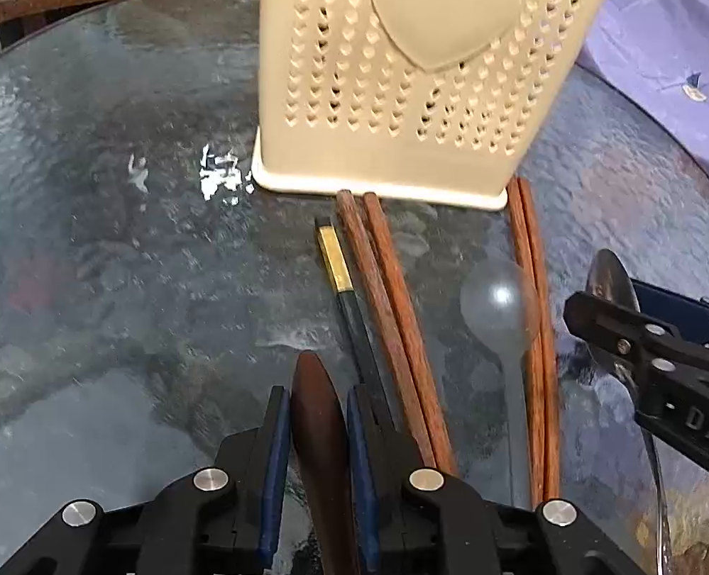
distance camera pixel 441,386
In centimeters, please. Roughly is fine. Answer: 15 centimeters
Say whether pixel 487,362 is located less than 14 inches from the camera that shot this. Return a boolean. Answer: True
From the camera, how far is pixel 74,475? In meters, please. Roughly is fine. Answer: 0.11 meters
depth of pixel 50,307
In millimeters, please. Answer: 142 millimeters
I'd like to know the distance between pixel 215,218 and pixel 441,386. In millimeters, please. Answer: 119 millimeters
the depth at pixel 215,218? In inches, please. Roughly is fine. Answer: 7 inches
